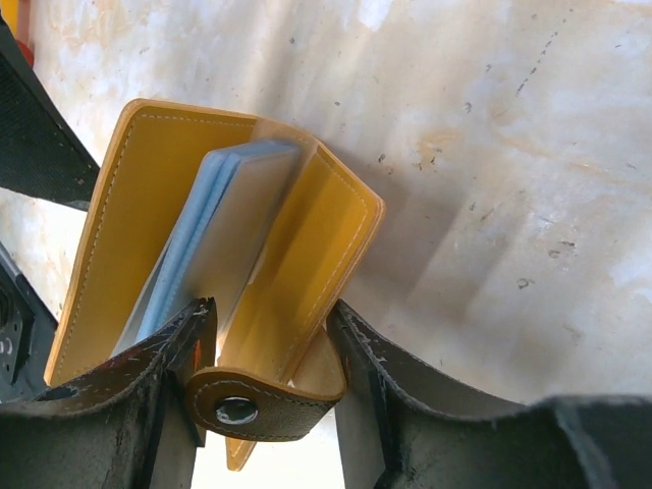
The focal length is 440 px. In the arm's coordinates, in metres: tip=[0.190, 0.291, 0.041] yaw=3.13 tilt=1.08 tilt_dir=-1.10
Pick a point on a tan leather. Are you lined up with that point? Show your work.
Tan leather: at (278, 348)
Going straight down, the gripper lands at: (268, 308)
Error right in the picture ≈ 0.011 m
Error up in the picture ≈ -0.011 m
Picture right, in the arm's axes = (cos(yaw), sin(yaw)) = (cos(3.13), sin(3.13)) = (-1.000, 0.012)
Picture up, in the arm's axes = (-sin(yaw), cos(yaw)) = (-0.012, -1.000)
Move = error right · picture right + error up · picture up = 0.011 · (-1.000, 0.012) + (-0.011) · (-0.012, -1.000) = (-0.011, 0.011) m
Goal = tip + move = (0.190, 0.291) + (-0.011, 0.011) = (0.179, 0.302) m
Length of the move = √((-0.011)² + 0.011²) = 0.016 m
Lined up (within 0.02 m)? 0.016 < 0.02, so yes
